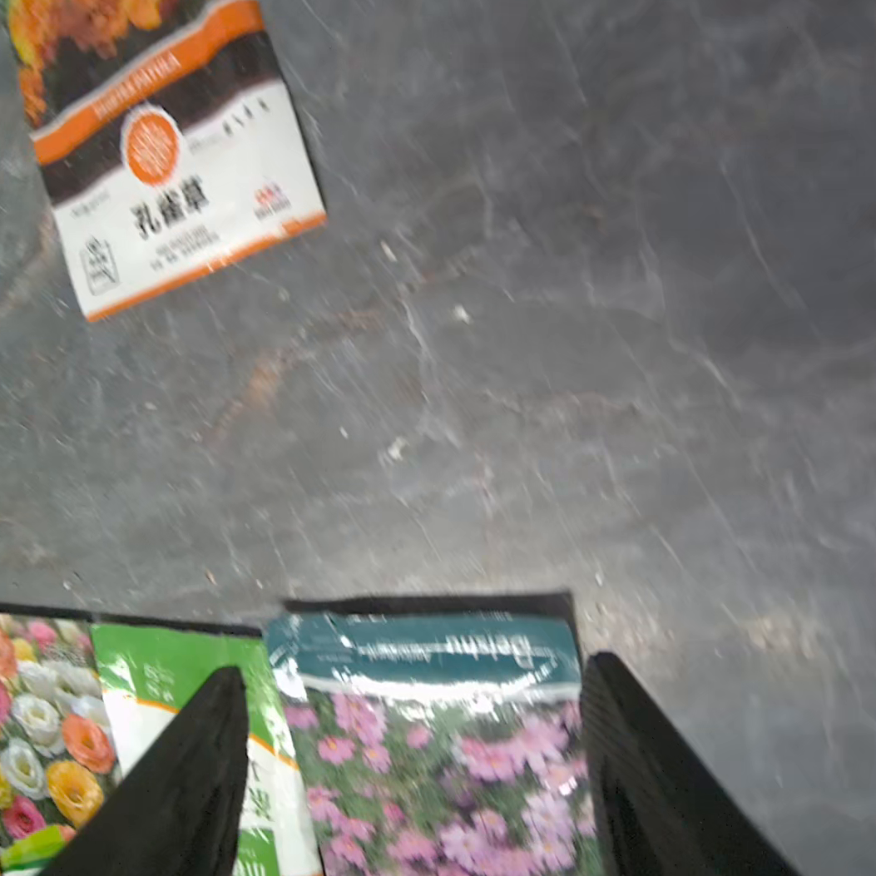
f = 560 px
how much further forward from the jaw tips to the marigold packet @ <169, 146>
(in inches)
5.7 inches
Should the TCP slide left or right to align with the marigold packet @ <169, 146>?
Left
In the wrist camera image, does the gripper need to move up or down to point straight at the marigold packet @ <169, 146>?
Up
